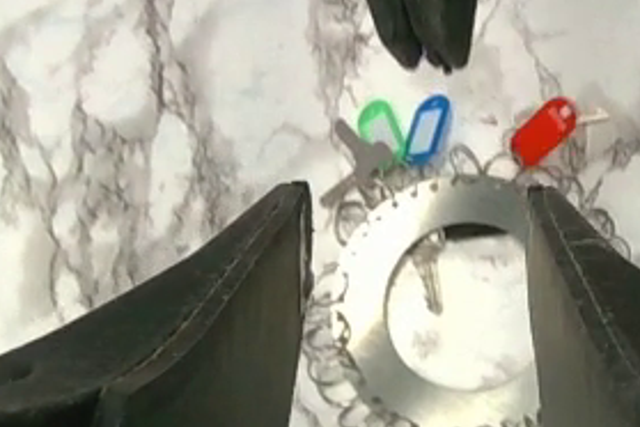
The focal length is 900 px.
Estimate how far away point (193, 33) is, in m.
0.552
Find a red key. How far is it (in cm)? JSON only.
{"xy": [547, 129], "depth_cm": 48.6}
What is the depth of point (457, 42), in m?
0.147
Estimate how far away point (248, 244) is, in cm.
11.3
